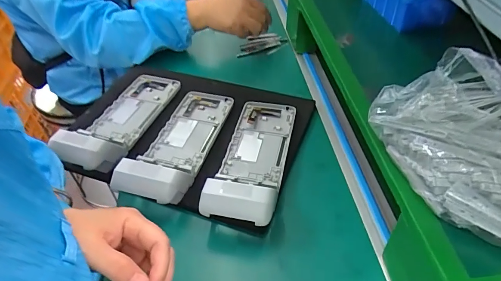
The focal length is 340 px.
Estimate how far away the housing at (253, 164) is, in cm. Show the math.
Opposite edges: (260, 102), (234, 218)
Real size ≈ 15.2 cm
Size in the image = √((260 - 234)² + (218 - 102)²) = 119 px
Distance from the camera = focal length × real size / size in the image = 340 × 15.2 / 119 = 43.4 cm
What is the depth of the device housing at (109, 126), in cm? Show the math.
Opposite edges: (62, 161), (180, 82)
Real size ≈ 20.5 cm
Size in the image = √((180 - 62)² + (161 - 82)²) = 142 px
Distance from the camera = focal length × real size / size in the image = 340 × 20.5 / 142 = 49.1 cm
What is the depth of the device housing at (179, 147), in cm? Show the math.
Opposite edges: (197, 91), (142, 196)
Real size ≈ 15.8 cm
Size in the image = √((197 - 142)² + (196 - 91)²) = 119 px
Distance from the camera = focal length × real size / size in the image = 340 × 15.8 / 119 = 45.1 cm
